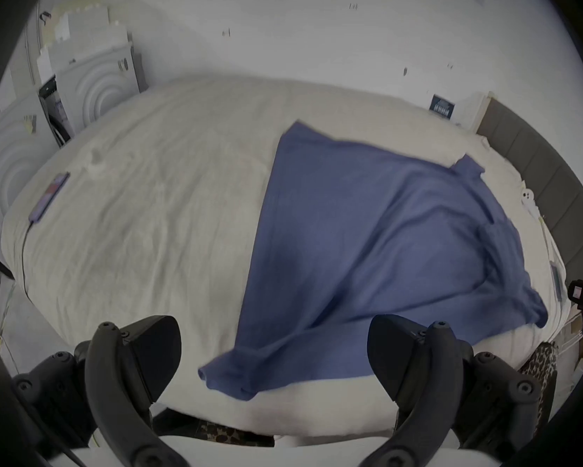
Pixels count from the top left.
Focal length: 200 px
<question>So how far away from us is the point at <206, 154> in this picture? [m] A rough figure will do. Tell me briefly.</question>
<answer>The distance from the camera to the point at <206, 154> is 0.33 metres.</answer>
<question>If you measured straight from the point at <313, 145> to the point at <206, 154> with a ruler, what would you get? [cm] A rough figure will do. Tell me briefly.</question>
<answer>The 3D distance between the point at <313, 145> and the point at <206, 154> comes to 21 centimetres.</answer>
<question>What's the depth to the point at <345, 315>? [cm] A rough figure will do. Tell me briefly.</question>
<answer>Relative to the camera, the point at <345, 315> sits at a depth of 20 centimetres.</answer>
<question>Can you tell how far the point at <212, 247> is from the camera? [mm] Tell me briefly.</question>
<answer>The distance from the camera to the point at <212, 247> is 231 millimetres.</answer>
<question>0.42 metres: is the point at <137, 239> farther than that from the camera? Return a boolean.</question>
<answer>false</answer>
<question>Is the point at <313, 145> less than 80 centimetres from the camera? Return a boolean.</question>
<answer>true</answer>
